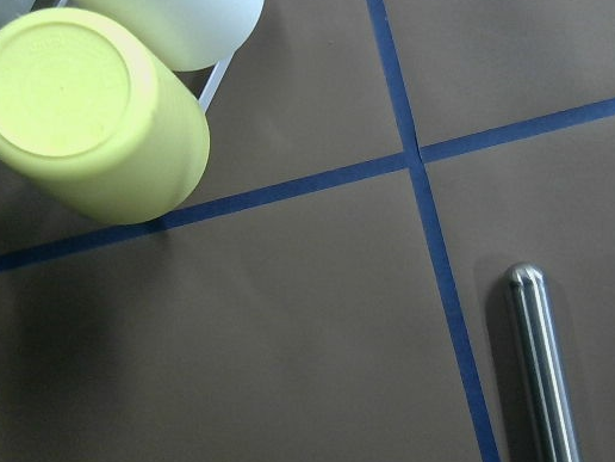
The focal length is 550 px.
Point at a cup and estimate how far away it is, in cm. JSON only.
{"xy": [87, 116], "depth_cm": 17.4}
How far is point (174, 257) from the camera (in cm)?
32.9
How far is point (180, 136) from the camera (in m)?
0.211
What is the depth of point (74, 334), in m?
0.331
